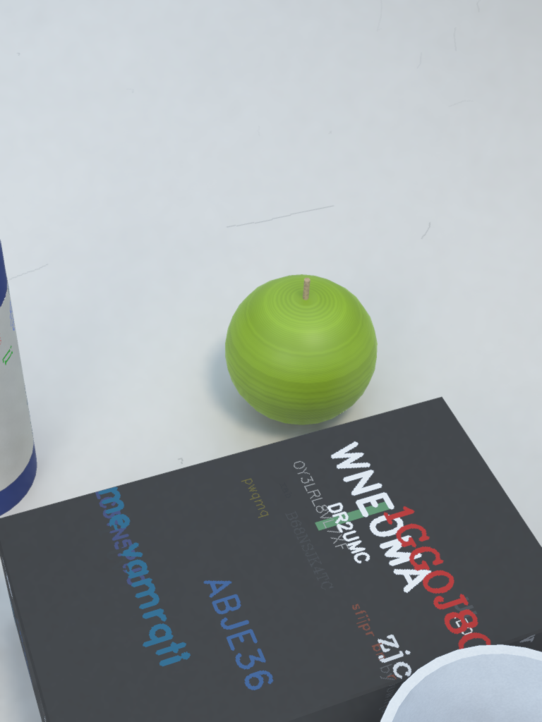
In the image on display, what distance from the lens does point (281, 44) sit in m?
0.73

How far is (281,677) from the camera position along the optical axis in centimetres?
35.0

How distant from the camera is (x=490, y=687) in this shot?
35.0 centimetres

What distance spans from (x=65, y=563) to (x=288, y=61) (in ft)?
1.42

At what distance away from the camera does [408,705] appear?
0.34 metres

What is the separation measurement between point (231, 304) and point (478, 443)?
5.49 inches

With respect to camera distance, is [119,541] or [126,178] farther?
[126,178]

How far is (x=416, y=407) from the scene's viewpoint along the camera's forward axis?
0.43 meters

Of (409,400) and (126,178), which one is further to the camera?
(126,178)

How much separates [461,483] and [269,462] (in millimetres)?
69

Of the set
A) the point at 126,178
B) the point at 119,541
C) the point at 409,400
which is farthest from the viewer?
the point at 126,178

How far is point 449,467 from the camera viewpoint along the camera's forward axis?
0.41 meters

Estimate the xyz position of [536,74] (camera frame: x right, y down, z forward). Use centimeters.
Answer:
(16.8, -18.1, 71.9)

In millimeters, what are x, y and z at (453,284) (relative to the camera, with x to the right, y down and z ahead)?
(92, -39, 576)

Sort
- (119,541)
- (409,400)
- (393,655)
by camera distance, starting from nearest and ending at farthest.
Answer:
(393,655) < (119,541) < (409,400)

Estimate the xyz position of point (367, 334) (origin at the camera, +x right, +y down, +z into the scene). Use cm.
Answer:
(4.1, -1.1, 47.8)

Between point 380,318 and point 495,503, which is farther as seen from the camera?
point 380,318

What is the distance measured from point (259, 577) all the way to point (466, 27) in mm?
499

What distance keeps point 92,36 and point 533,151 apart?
289 mm

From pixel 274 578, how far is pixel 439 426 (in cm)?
9.2

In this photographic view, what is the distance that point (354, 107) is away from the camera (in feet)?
2.24

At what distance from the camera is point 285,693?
13.63 inches

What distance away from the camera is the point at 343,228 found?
60.3 centimetres
